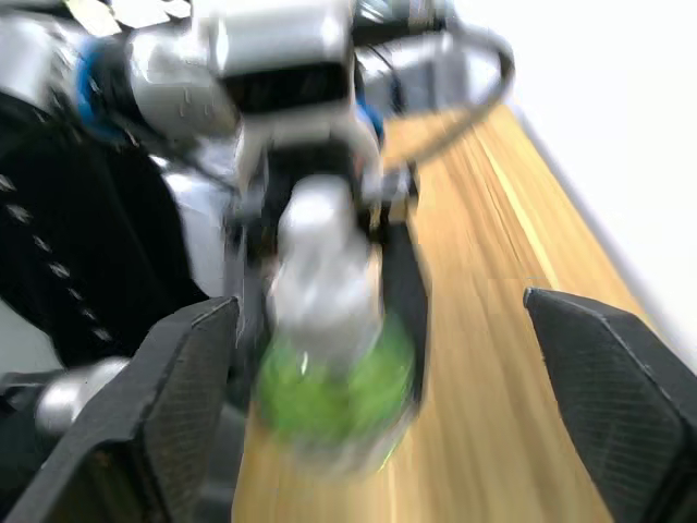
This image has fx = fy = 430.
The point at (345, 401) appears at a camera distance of 11.8 cm.
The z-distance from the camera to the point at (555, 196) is 41.8 cm.
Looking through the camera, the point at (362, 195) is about 15.0 cm away.
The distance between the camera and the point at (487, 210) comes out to 42.3 cm.
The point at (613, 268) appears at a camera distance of 34.5 cm.
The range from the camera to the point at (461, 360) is 30.7 cm.
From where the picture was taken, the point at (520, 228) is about 39.5 cm away.
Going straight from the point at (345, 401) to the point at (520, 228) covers 32.8 cm.
